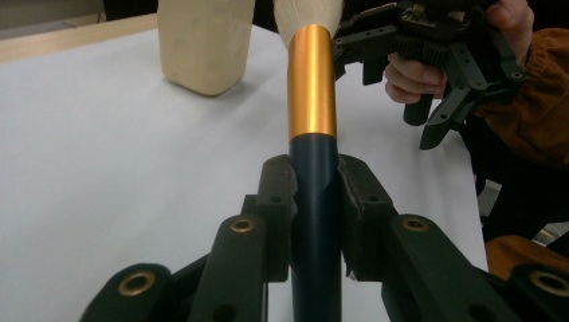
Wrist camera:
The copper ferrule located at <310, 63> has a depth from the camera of 9.3 cm.
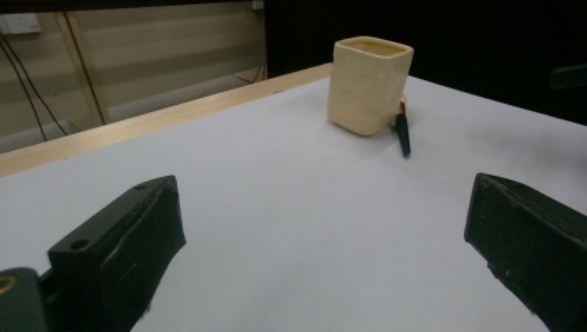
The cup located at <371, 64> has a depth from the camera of 34.7 cm.
